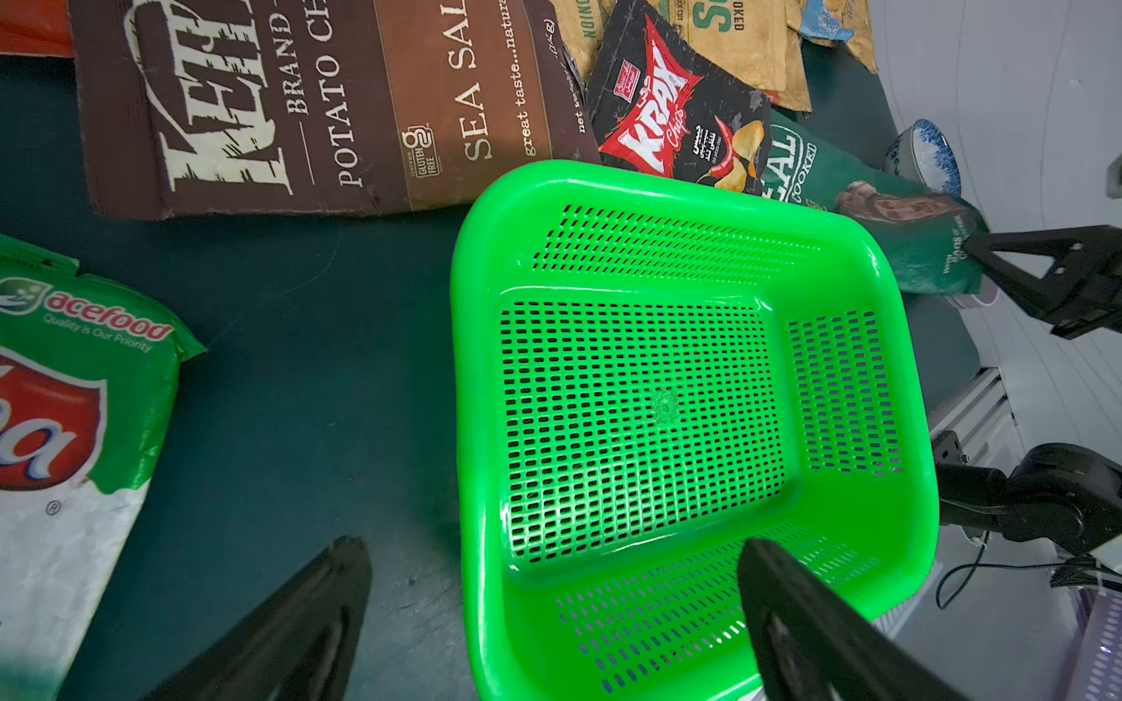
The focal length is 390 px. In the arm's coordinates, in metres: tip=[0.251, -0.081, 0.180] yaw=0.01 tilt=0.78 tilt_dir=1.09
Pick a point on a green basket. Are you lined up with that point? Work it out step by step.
Green basket: pixel (687, 383)
Going straight down, the gripper lands at: (476, 505)
Offset right in the picture: about 0.199 m
Offset up in the picture: about 0.063 m
Picture right, in the arm's axes = (cos(yaw), sin(yaw)) = (cos(0.01), sin(0.01)) = (1.000, 0.010)
Picture up, in the arm's axes = (-sin(yaw), cos(yaw)) = (-0.010, 1.000)
Move = offset right * picture right + offset up * picture up = 0.199 * (1.000, 0.010) + 0.063 * (-0.010, 1.000) = (0.198, 0.065) m
New position = tip + move = (0.251, -0.081) + (0.198, 0.065) = (0.449, -0.016) m
Length of the move = sqrt(0.198^2 + 0.065^2) = 0.208 m
Lined up (within 0.02 m)? 0.208 >= 0.02, so no
